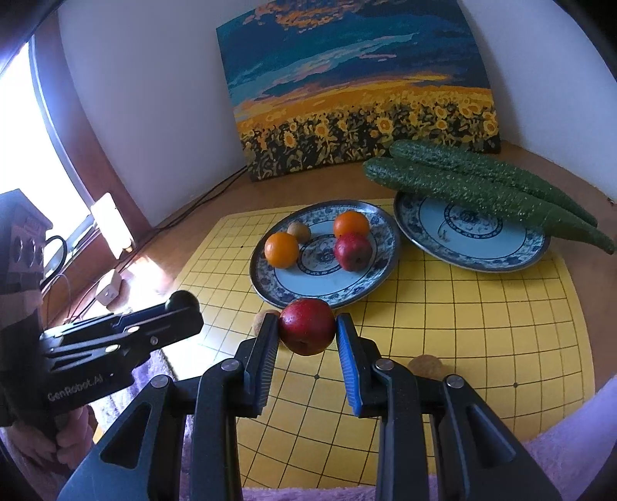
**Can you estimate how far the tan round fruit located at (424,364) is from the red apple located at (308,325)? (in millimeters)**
Looks like 73 millimeters.

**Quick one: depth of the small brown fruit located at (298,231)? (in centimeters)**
I'd estimate 24.3 centimeters.

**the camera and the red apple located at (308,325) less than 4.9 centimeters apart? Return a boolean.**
False

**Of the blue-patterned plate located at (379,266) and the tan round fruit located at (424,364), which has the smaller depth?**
The tan round fruit.

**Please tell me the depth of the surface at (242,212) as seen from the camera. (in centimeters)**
The depth is 37.5 centimeters.

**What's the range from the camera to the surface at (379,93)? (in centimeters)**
Its depth is about 31.4 centimeters.

